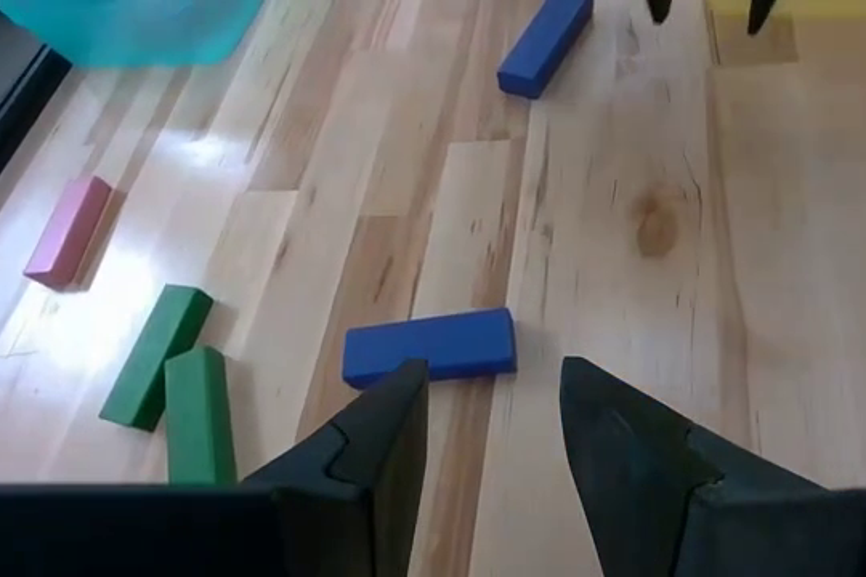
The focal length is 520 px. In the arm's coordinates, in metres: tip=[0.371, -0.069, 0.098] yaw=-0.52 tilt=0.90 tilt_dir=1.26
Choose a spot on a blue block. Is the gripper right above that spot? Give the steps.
Blue block: pixel (428, 347)
Going straight down, the gripper lands at: (551, 477)
Error right in the picture ≈ -0.046 m
Error up in the picture ≈ 0.053 m
Picture right, in the arm's axes = (cos(yaw), sin(yaw)) = (cos(-0.52), sin(-0.52)) = (0.868, -0.497)
Picture up, in the arm's axes = (-sin(yaw), cos(yaw)) = (0.497, 0.868)
Move = error right · picture right + error up · picture up = -0.046 · (0.868, -0.497) + 0.053 · (0.497, 0.868) = (-0.014, 0.069) m
Goal = tip + move = (0.371, -0.069) + (-0.014, 0.069) = (0.357, 0.000) m
Distance to move = √((-0.014)² + 0.069²) = 0.070 m
Lined up (within 0.02 m)? 0.070 ≥ 0.02, so no
